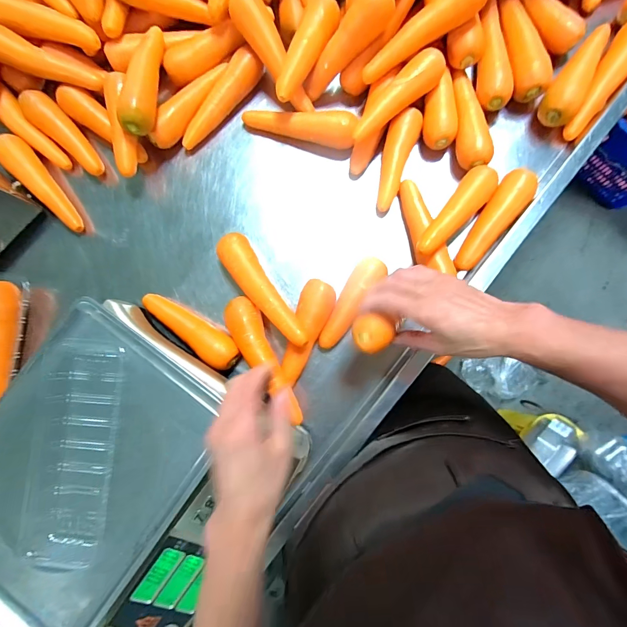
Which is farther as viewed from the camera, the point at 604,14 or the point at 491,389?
the point at 491,389

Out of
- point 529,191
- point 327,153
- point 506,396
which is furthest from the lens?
point 506,396

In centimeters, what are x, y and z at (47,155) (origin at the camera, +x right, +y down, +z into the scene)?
(-42.4, -25.2, 55.2)

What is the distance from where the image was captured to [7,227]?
537 millimetres

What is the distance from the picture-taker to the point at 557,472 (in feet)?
2.990

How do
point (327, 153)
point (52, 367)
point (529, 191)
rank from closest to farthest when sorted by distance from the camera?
1. point (52, 367)
2. point (529, 191)
3. point (327, 153)

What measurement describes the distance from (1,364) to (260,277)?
41.1 cm

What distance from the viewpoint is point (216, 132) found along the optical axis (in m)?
0.549

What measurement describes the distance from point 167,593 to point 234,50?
0.765 metres

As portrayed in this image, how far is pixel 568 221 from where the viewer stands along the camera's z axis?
4.157 ft

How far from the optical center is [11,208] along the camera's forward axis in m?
0.516

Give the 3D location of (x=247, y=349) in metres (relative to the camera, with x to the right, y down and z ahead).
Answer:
(-0.087, 0.048, 0.457)

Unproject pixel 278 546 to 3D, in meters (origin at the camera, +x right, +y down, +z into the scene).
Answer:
(-0.046, 0.305, 0.454)

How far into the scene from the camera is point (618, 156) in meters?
1.122

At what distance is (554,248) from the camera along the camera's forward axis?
128.1 cm

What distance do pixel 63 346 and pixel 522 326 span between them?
49.0cm

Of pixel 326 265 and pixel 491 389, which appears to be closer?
pixel 326 265

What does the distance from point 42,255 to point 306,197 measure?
43.4cm

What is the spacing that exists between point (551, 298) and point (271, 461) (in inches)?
53.57

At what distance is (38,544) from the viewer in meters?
0.385

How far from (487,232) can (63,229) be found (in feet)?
2.093

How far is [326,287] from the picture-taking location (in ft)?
1.537

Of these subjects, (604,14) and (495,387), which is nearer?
(604,14)
